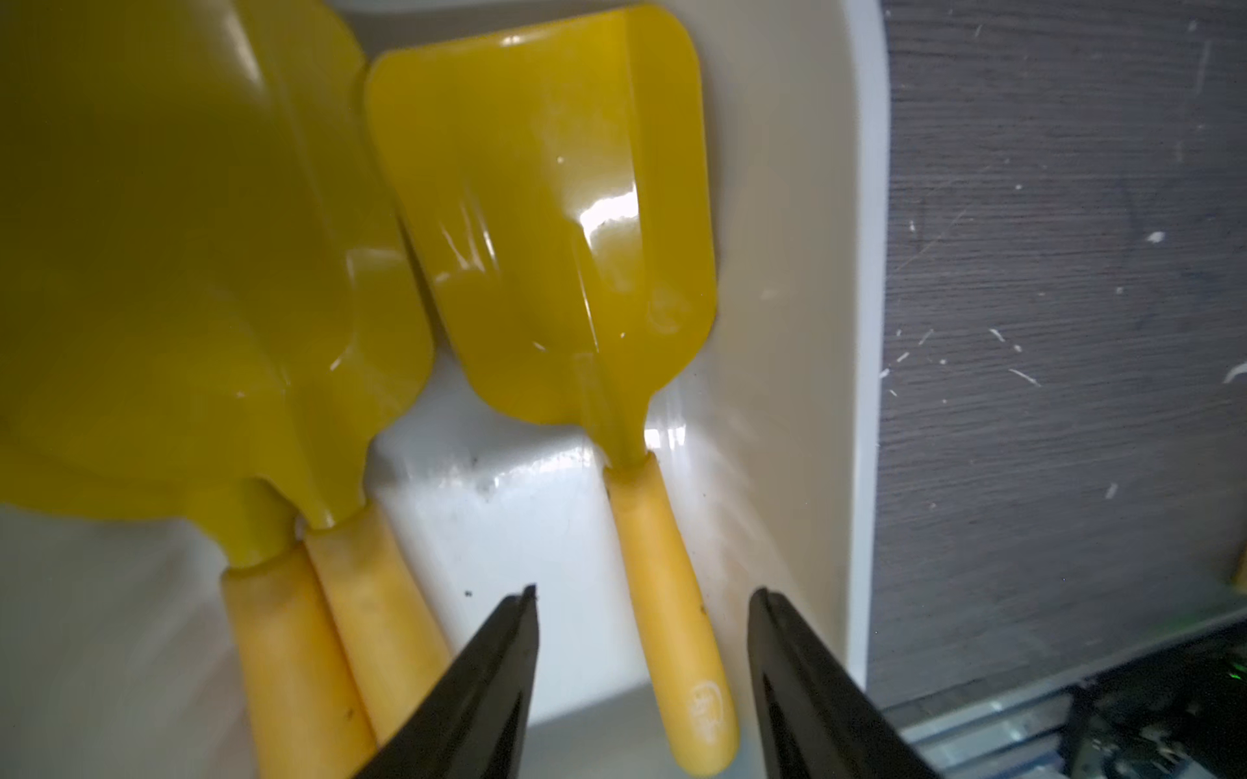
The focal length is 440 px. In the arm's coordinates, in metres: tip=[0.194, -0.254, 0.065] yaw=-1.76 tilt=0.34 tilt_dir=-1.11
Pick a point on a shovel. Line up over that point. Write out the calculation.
Shovel: at (539, 136)
Going straight down, the gripper lands at: (590, 504)
Offset right in the picture ≈ -0.012 m
Offset up in the picture ≈ 0.095 m
Picture right, in the arm's axes = (cos(yaw), sin(yaw)) = (cos(-1.76), sin(-1.76)) = (-0.188, -0.982)
Picture up, in the arm's axes = (-sin(yaw), cos(yaw)) = (0.982, -0.188)
Move = offset right * picture right + offset up * picture up = -0.012 * (-0.188, -0.982) + 0.095 * (0.982, -0.188) = (0.096, -0.006) m
Goal = tip + move = (0.194, -0.254) + (0.096, -0.006) = (0.290, -0.260) m
Distance to move = sqrt(0.096^2 + (-0.006)^2) = 0.096 m
Lined up before moving (within 0.02 m)? 0.096 >= 0.02, so no
